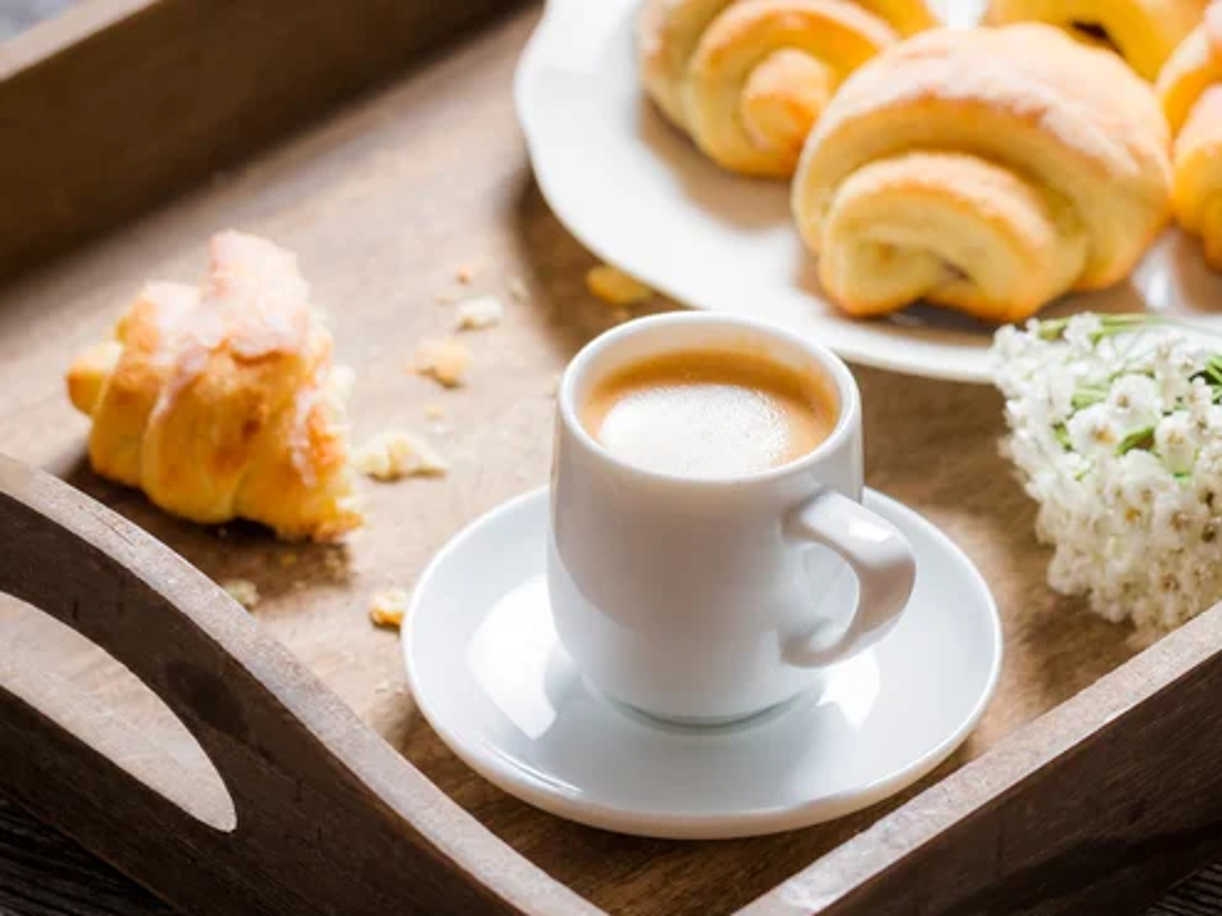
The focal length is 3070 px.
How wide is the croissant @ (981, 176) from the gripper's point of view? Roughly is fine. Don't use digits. eighty-nine millimetres
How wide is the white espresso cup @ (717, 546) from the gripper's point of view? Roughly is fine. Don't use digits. sixty-two millimetres
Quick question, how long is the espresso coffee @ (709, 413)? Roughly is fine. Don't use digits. fifty millimetres
